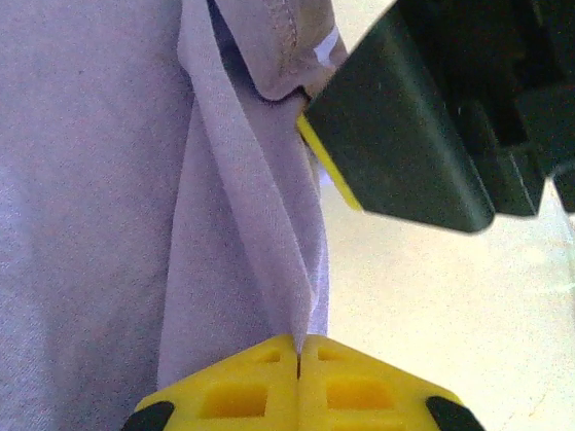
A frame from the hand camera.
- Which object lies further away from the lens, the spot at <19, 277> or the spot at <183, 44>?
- The spot at <183, 44>.
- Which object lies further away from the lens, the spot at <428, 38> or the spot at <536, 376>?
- The spot at <536, 376>.
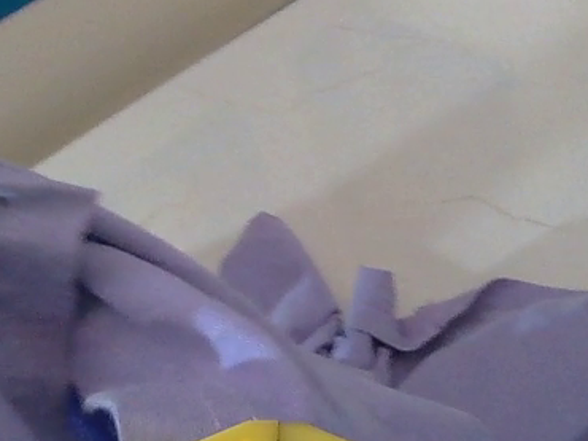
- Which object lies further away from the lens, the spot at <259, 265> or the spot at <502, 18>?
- The spot at <502, 18>.
